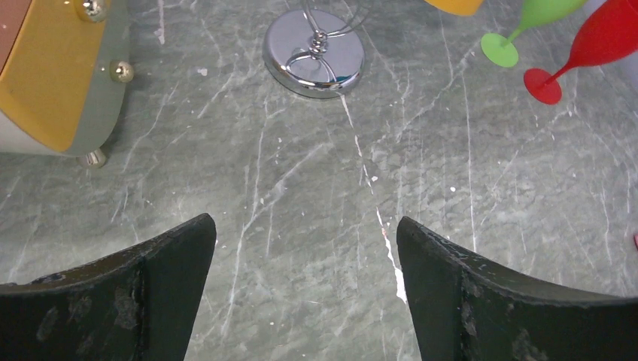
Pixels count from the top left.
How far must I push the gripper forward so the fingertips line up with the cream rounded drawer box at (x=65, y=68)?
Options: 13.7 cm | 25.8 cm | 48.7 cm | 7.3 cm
13.7 cm
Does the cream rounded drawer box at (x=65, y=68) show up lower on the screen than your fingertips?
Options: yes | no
no
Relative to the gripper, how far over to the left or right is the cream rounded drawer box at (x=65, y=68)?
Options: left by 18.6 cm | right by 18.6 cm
left by 18.6 cm
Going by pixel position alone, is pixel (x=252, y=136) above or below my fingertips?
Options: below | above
above
